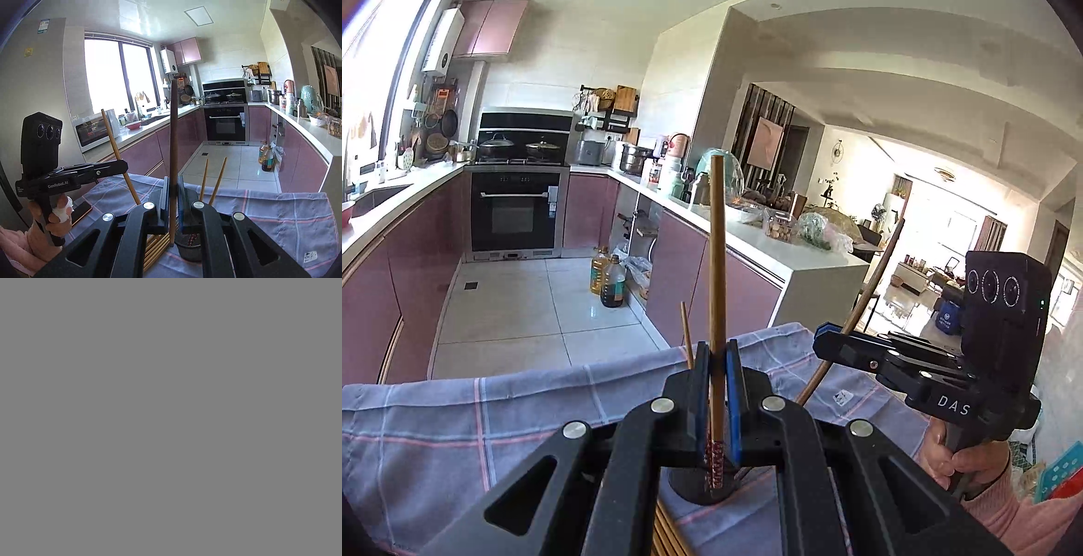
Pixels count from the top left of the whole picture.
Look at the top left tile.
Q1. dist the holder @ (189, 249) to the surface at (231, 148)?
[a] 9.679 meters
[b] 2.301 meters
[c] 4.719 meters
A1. b

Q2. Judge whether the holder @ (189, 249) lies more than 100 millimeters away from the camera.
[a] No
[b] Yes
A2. b

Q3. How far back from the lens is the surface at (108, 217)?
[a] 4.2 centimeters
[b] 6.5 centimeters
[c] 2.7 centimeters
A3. b

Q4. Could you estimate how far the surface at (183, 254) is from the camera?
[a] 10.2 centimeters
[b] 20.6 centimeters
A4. b

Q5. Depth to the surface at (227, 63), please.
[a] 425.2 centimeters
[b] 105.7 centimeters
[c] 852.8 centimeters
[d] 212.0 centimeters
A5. d

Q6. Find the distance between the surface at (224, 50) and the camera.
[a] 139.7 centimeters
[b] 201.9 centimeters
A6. b

